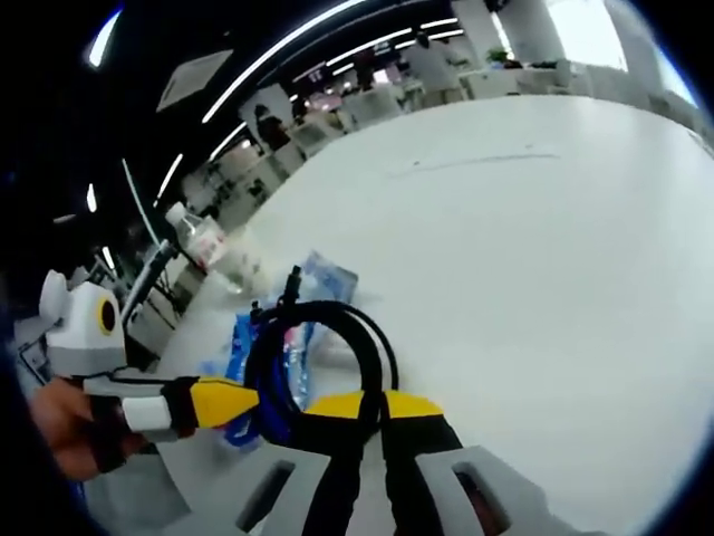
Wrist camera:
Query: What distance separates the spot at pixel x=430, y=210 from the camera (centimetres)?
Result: The spot at pixel x=430, y=210 has a depth from the camera of 26.5 centimetres.
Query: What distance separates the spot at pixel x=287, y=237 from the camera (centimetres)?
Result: The spot at pixel x=287, y=237 has a depth from the camera of 40.1 centimetres.
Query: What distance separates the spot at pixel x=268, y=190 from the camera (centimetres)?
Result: The spot at pixel x=268, y=190 has a depth from the camera of 349.9 centimetres.
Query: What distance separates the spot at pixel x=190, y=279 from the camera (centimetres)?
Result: The spot at pixel x=190, y=279 has a depth from the camera of 160.6 centimetres.
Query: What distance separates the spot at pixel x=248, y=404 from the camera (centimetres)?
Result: The spot at pixel x=248, y=404 has a depth from the camera of 12.4 centimetres.
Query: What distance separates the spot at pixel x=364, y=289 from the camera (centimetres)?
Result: The spot at pixel x=364, y=289 has a depth from the camera of 22.7 centimetres.
